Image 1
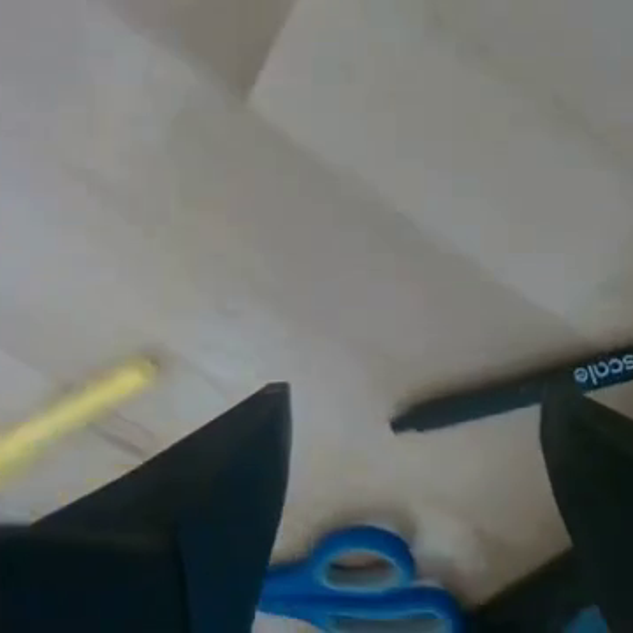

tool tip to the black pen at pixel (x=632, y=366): 3.5 inches.
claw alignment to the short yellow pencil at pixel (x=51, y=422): 5.1 inches left and 2.3 inches down.
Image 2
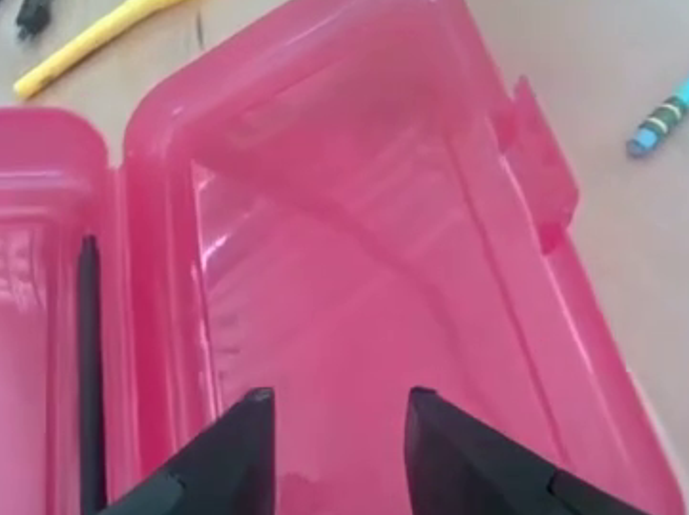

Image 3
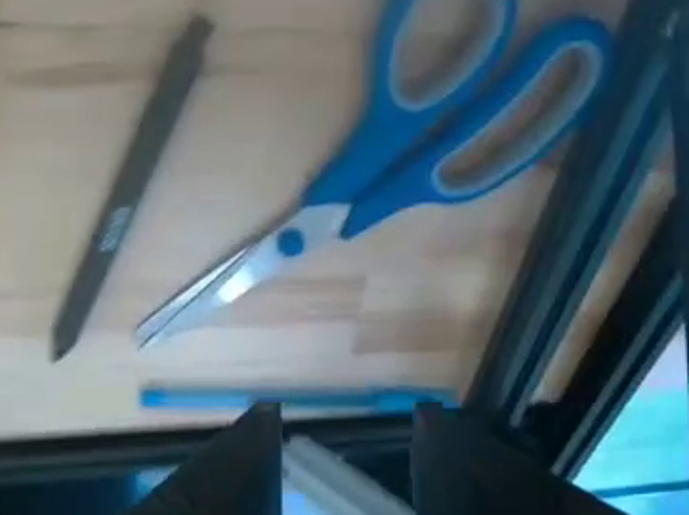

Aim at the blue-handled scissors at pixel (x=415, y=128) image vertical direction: Up.
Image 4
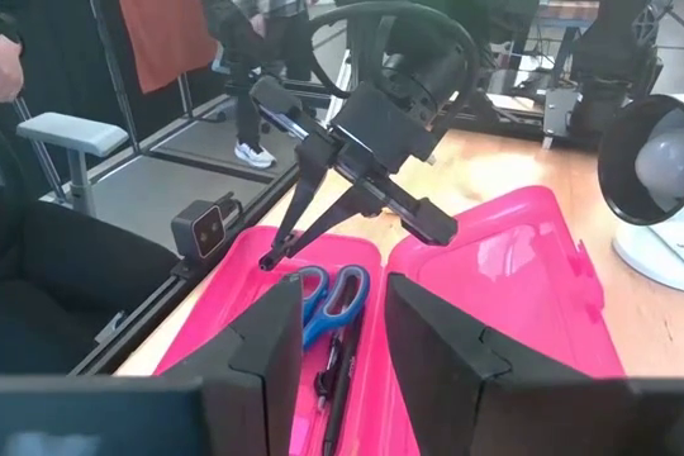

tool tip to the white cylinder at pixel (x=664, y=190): 15.0 inches.
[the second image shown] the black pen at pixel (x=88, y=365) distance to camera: 9.1 inches.
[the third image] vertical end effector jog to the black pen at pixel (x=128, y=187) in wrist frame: 1.0 inches up.
